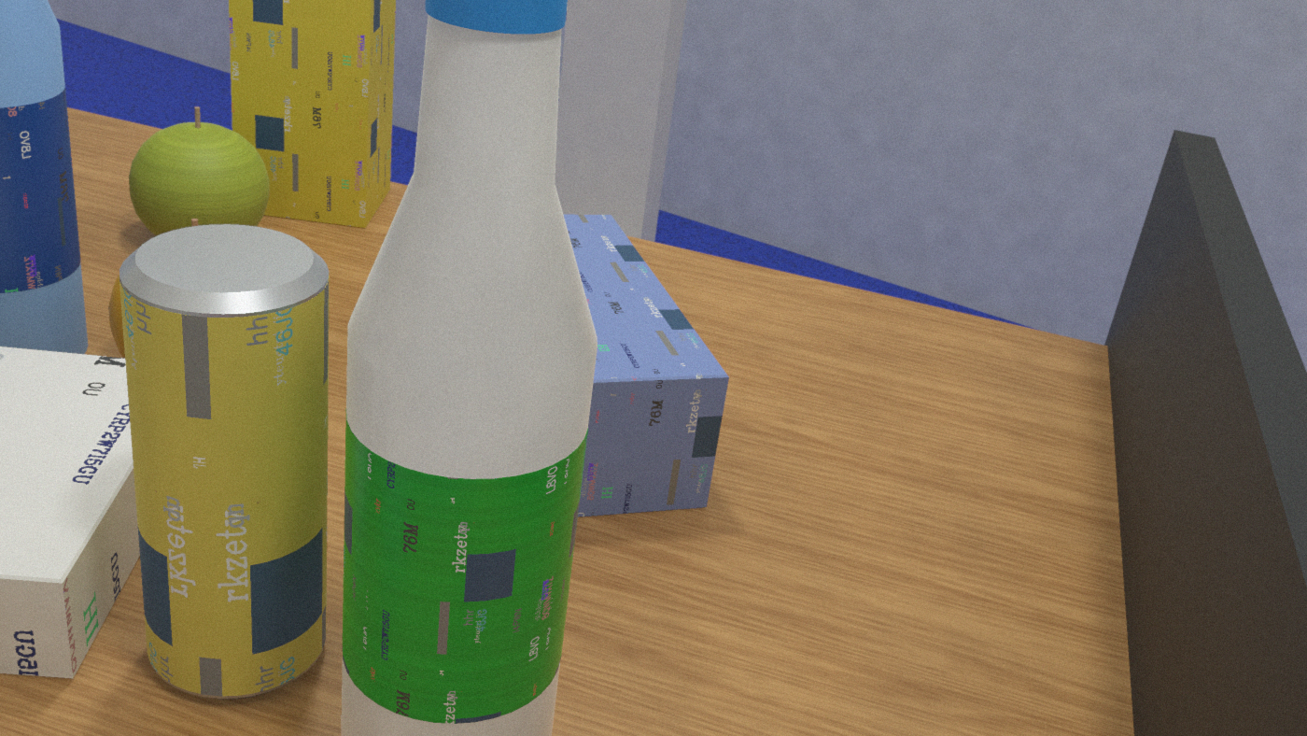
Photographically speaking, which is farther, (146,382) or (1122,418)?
(1122,418)

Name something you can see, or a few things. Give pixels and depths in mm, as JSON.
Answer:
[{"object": "can", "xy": [230, 454], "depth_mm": 336}]

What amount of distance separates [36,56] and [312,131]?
0.697 feet

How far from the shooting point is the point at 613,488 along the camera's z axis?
484mm

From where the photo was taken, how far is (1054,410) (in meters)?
0.617

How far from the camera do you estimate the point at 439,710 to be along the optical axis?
0.325 meters

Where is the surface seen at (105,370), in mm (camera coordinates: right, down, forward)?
(-201, 1, 467)

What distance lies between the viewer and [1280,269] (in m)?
2.723

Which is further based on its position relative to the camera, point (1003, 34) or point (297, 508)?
point (1003, 34)

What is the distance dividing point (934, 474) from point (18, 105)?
394mm

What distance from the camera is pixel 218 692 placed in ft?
1.224

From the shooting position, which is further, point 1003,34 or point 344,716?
point 1003,34

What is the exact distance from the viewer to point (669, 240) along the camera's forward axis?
3.241 m

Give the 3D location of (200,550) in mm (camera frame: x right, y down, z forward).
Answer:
(-125, 50, 350)

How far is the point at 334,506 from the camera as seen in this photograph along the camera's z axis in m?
0.473

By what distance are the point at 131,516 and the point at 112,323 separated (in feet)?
0.388

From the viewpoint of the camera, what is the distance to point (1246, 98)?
2.638 meters

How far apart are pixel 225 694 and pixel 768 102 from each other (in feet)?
9.579
